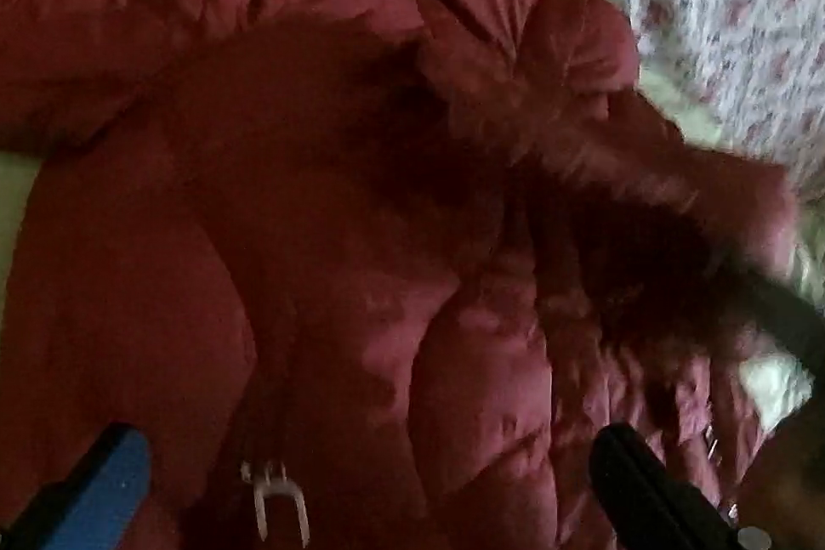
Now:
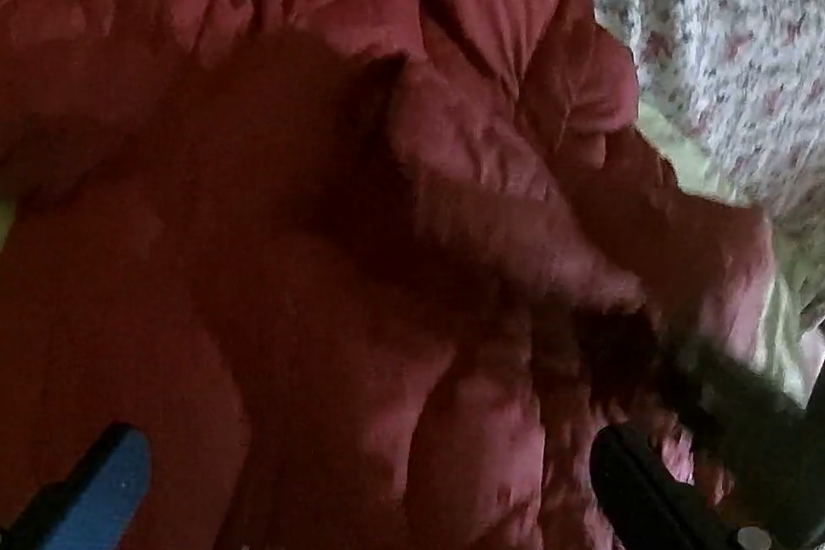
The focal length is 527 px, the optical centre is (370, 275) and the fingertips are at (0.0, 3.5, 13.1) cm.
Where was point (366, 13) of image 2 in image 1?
out of view
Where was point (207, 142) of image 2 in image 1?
[215, 96]
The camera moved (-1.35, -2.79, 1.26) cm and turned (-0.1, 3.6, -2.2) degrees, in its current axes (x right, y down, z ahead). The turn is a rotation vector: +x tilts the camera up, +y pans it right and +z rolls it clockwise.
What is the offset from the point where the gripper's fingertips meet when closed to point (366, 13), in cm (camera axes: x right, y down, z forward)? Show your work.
Same point in image 1: out of view, so can't triangulate
Depth: about 25.0 cm
Right of the camera: about -0.2 cm
Down from the camera: about -13.7 cm
From the fingertips = (right, down, depth) - fingertips = (-0.2, -13.7, 25.0) - (0.0, 3.5, 13.1) = (-0.2, -17.2, 11.9) cm
Between the fingers? no
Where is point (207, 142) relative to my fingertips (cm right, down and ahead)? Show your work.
Same point in image 1: (215, 96)
Lens distortion: too large to triangulate
Depth: about 18.7 cm
Right of the camera: about -6.1 cm
Down from the camera: about -5.0 cm
From the fingertips = (right, down, depth) - fingertips = (-6.1, -5.0, 18.7) - (0.0, 3.5, 13.1) = (-6.1, -8.5, 5.6) cm
Between the fingers? no
